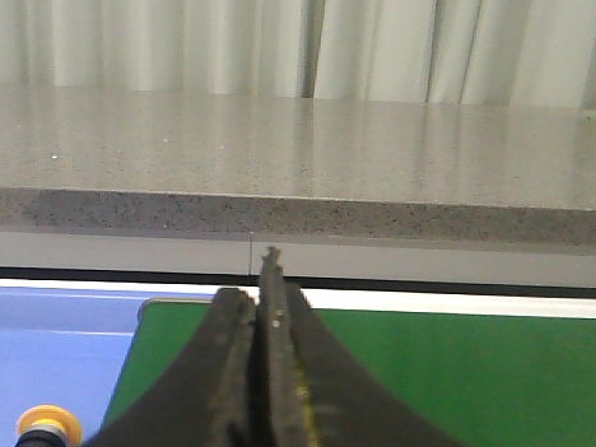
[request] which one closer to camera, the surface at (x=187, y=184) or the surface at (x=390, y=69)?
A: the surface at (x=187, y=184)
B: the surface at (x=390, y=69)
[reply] A
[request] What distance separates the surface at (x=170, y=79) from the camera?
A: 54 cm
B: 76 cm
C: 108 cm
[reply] C
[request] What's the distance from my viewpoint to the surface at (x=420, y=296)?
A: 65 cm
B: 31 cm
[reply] A
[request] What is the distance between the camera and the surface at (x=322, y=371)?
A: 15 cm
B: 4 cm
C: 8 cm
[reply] C
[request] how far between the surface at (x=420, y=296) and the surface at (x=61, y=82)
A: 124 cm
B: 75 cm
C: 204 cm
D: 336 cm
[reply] B
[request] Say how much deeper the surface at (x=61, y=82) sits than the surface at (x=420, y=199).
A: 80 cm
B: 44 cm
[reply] B
